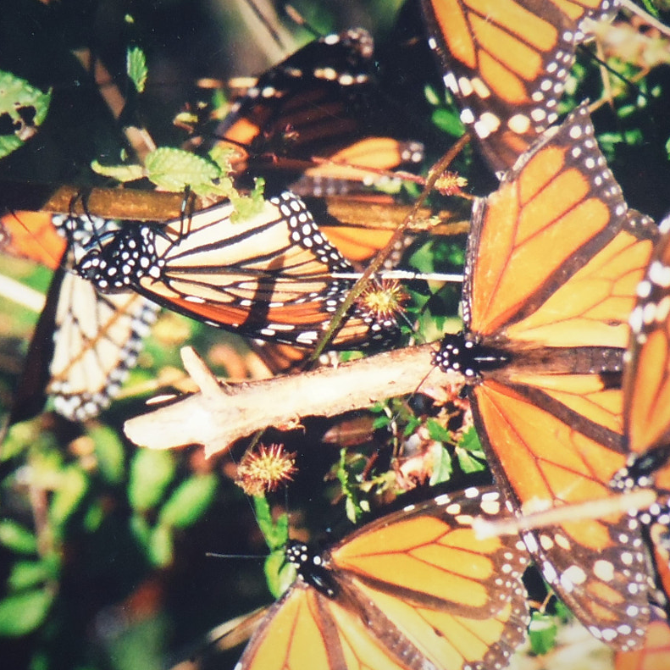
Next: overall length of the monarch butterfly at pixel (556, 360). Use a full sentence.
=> The estimated length of the monarch butterfly at pixel (556, 360) is 0.092 m.
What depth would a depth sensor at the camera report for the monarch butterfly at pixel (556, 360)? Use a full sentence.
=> The distance from the camera to the monarch butterfly at pixel (556, 360) comes out to 0.155 m.
